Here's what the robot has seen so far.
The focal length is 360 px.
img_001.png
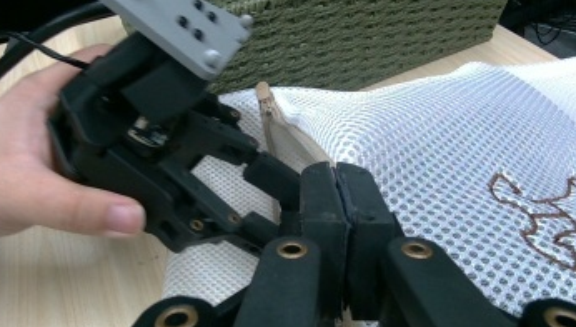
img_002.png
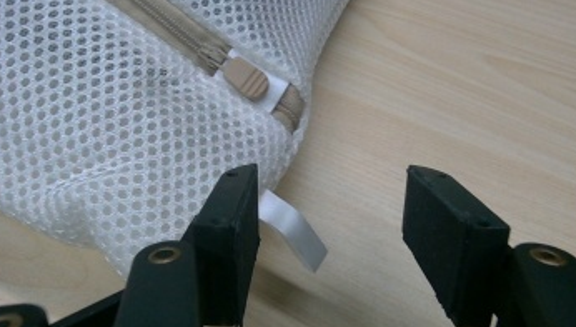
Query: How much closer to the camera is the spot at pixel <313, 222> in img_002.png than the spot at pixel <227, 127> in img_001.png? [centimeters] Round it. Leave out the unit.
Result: 7
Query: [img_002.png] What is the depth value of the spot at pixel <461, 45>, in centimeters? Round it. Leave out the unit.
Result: 21
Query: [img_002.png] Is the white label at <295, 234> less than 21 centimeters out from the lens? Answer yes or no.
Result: Yes.
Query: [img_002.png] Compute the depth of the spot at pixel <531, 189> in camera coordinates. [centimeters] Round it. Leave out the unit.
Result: 16
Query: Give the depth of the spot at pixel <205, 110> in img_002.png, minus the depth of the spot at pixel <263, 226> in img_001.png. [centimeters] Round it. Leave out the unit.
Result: -6
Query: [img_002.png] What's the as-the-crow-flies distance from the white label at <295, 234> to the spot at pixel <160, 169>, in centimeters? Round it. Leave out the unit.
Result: 5
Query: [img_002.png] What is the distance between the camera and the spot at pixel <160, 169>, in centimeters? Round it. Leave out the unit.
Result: 12
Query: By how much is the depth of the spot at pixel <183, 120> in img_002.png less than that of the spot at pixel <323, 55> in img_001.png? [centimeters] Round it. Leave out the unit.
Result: 19
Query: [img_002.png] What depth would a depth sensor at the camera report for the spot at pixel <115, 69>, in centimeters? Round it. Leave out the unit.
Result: 12
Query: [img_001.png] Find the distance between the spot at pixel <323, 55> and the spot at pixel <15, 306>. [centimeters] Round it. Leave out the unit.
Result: 29
